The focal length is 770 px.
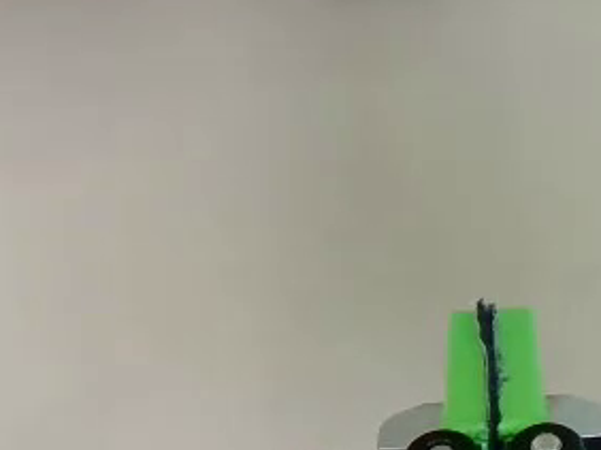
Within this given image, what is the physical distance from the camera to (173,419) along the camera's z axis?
1.494ft

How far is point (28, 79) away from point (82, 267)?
0.347ft

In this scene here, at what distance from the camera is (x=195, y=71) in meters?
0.364

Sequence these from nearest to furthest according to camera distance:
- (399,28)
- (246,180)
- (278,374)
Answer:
1. (399,28)
2. (246,180)
3. (278,374)

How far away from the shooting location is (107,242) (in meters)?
0.407

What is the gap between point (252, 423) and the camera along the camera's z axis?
1.481ft

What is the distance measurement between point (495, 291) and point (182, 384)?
0.187 metres

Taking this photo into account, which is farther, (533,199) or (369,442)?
(369,442)

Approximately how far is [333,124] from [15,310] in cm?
21.8

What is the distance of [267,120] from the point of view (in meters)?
0.371

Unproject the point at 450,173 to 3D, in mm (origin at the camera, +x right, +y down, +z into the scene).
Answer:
(74, -25, 375)

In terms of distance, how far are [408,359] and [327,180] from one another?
0.115 m

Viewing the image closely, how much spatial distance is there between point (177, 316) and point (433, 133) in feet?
0.564

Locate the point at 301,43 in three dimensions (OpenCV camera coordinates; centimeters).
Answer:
(0.0, -8.4, 35.4)

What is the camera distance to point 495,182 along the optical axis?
37.5cm

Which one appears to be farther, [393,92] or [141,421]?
[141,421]

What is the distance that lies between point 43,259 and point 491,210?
24.3 centimetres

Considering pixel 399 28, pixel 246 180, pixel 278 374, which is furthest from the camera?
pixel 278 374

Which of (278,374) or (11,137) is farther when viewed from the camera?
(278,374)

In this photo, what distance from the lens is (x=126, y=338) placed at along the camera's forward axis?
433 mm

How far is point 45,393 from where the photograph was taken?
0.457 meters

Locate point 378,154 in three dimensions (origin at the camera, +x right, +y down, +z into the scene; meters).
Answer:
(0.038, -0.034, 0.374)

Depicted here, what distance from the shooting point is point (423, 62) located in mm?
352
